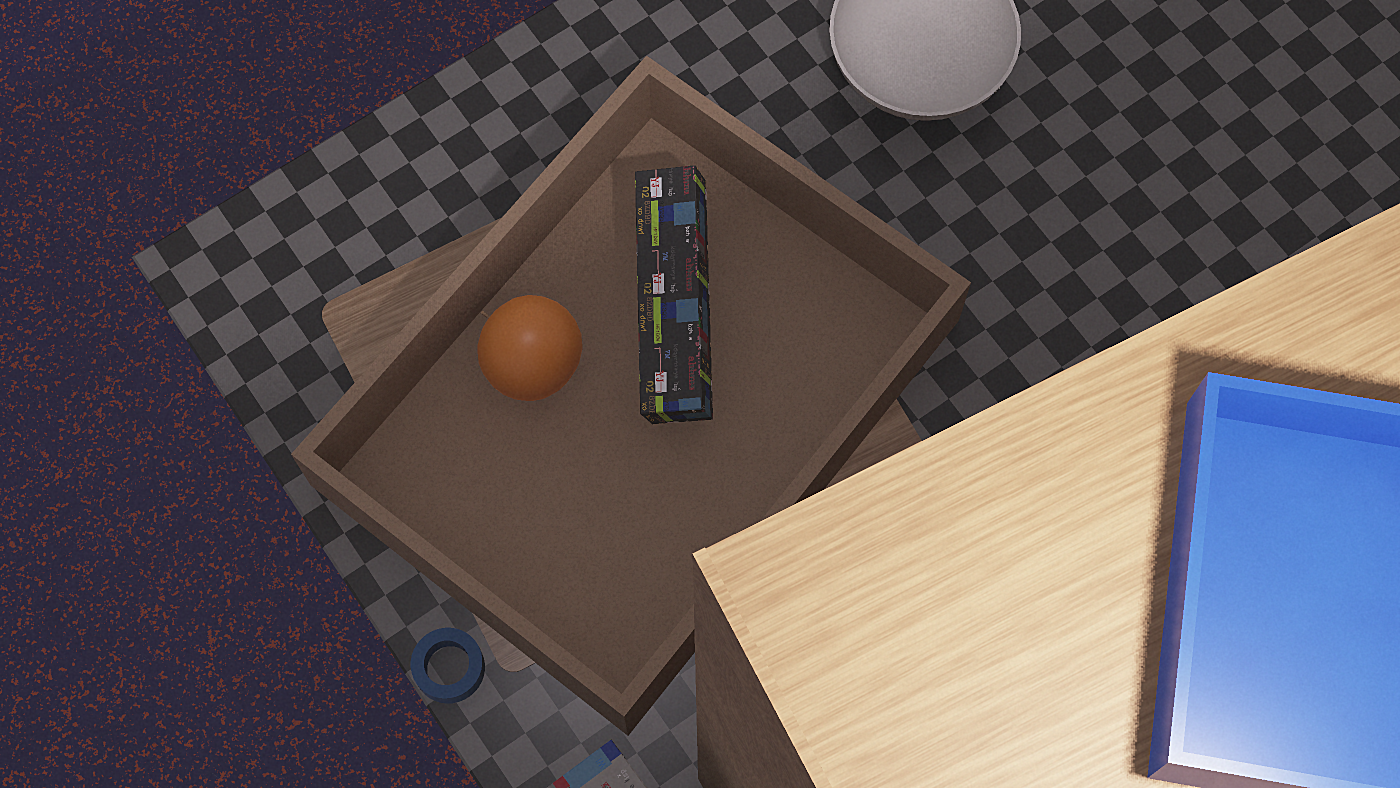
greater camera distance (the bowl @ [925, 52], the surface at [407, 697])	the surface at [407, 697]
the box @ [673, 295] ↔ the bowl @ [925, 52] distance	1.0 feet
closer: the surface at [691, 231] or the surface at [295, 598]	the surface at [691, 231]
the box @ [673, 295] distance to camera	4.8 feet
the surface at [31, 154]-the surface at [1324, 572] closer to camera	the surface at [1324, 572]
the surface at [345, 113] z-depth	8.0 feet
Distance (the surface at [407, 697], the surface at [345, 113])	2.3 feet
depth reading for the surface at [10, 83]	8.0 feet
